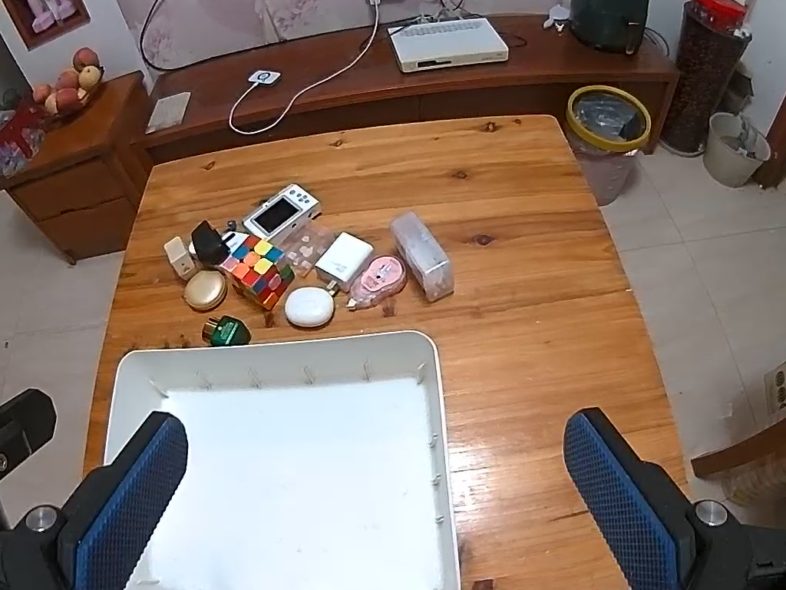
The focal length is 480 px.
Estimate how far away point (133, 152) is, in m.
1.222
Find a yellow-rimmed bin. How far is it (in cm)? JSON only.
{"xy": [609, 130], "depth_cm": 119.7}
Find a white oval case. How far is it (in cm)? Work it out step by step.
Position in the image: (311, 308)
Edge pixels: (282, 308), (335, 308)
Size in the image = 335 − 282 = 53 px
Actual size ≈ 5.7 cm
Depth = focal length × actual size ÷ size in the image = 480 × 5.7 ÷ 53 = 51.6 cm
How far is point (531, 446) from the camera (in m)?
0.409
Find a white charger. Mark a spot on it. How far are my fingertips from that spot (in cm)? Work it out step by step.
Where the fingertips would meet: at (382, 411), depth ≈ 12.9 cm
White charger: at (344, 258), depth ≈ 51.6 cm
Forward = object depth − fingertip depth = 51.6 − 12.9 = 38.7 cm
Right of the fingertips ≈ -3.8 cm
Down from the fingertips ≈ -6.0 cm
Distance = √(forward² + right² + down²) = √(38.7² + (-3.8)² + (-6.0)²) = 39.3 cm
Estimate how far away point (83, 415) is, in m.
1.147
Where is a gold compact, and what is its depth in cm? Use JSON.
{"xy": [203, 289], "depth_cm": 52.8}
